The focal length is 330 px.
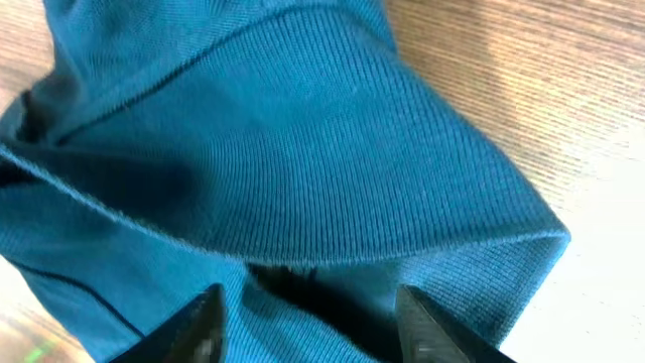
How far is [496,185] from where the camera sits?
11.8cm

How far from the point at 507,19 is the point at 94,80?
0.761ft

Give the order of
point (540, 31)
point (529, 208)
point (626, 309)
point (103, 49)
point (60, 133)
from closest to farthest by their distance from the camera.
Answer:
point (529, 208) → point (540, 31) → point (626, 309) → point (103, 49) → point (60, 133)

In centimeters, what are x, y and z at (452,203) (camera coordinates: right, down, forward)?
(5.0, 0.8, 12.2)

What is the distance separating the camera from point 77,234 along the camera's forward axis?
0.213 m

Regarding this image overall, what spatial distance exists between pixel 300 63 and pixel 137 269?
0.567ft

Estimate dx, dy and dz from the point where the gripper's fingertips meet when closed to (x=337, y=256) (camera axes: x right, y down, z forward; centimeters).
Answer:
(0.7, -0.5, 3.3)

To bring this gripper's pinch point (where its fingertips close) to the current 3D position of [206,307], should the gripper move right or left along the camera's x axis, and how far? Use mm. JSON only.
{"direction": "left", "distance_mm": 26}

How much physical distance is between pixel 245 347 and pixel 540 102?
0.190m

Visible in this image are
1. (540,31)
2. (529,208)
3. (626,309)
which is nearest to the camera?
(529,208)

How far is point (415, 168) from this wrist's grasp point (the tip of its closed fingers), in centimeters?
6.6

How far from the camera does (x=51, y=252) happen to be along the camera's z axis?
0.216 meters

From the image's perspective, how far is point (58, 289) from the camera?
22.4 cm

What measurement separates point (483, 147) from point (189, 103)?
0.495ft

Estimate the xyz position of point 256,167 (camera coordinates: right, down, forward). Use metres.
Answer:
(-0.031, -0.006, 0.162)

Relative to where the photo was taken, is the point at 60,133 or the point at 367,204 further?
the point at 60,133

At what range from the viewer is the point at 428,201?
125mm

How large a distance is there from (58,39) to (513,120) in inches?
10.37

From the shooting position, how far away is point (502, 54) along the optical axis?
14.7 centimetres

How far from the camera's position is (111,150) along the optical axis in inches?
7.85

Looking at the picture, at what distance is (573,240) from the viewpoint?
15.9cm

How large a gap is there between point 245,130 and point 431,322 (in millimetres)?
131

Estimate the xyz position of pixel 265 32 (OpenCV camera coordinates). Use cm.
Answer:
(-2.6, -7.1, 15.5)

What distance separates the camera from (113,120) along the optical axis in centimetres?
20.3

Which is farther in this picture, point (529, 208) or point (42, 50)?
point (42, 50)

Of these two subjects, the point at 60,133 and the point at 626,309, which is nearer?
the point at 626,309

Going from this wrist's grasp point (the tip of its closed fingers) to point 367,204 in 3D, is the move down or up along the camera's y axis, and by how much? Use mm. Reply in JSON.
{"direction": "up", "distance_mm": 25}
